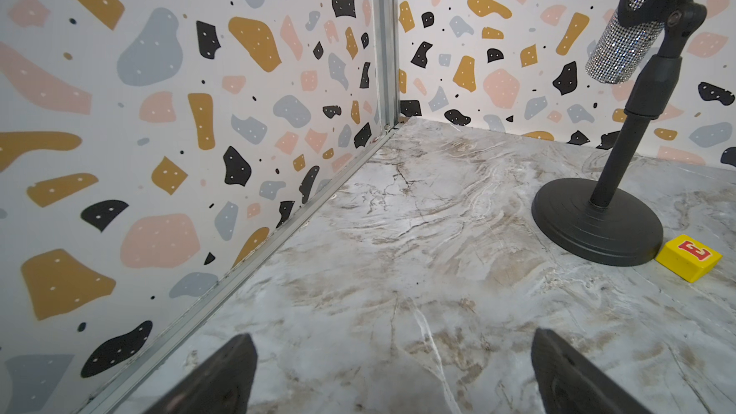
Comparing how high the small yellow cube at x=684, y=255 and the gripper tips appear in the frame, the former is higher.
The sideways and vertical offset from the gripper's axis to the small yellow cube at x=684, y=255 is 24.7cm right and 6.2cm down.
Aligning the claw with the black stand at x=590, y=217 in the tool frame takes 19.5cm right and 5.6cm down.
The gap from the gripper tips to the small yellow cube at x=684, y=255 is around 28.4cm.
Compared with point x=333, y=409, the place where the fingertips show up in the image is higher.
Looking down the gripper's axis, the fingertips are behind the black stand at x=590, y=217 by 17.3cm.
